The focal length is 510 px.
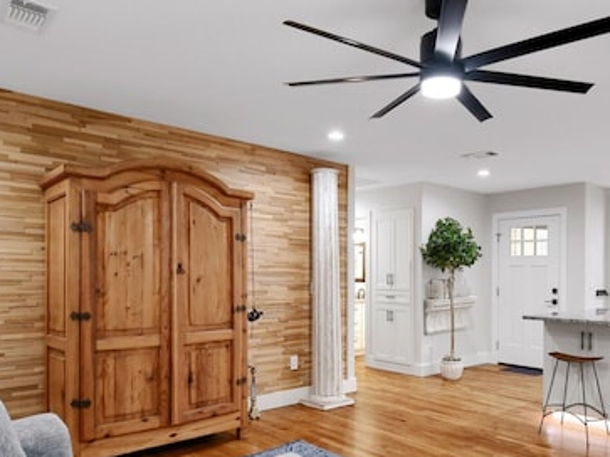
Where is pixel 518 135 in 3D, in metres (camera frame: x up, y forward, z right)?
(0.82, 4.31, 1.87)

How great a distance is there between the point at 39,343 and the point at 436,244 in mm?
4249

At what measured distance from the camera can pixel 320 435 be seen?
4092 mm

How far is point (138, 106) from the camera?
410 cm

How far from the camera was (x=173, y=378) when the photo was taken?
3.75m

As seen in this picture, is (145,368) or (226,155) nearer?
(145,368)

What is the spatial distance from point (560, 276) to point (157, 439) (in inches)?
207

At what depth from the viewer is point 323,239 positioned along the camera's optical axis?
17.0 ft

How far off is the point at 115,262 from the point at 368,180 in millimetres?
3692

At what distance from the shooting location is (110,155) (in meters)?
4.28

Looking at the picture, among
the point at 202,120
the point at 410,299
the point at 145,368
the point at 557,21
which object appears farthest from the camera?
the point at 410,299

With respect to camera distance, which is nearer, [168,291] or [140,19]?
[140,19]

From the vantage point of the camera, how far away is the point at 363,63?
9.90 feet

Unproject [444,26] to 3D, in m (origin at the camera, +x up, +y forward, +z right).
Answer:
(0.78, 1.98, 0.55)

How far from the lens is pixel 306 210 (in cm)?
537

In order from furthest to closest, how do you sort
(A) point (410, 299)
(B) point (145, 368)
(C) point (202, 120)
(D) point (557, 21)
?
(A) point (410, 299) > (C) point (202, 120) > (B) point (145, 368) > (D) point (557, 21)

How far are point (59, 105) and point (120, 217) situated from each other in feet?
3.42

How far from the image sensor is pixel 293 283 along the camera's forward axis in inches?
205

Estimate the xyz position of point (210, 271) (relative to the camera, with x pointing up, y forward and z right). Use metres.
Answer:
(-0.33, 4.01, -0.68)

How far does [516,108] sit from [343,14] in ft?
5.83

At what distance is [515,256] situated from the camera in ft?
22.9

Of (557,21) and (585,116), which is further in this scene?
(585,116)

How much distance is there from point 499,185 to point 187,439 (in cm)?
500
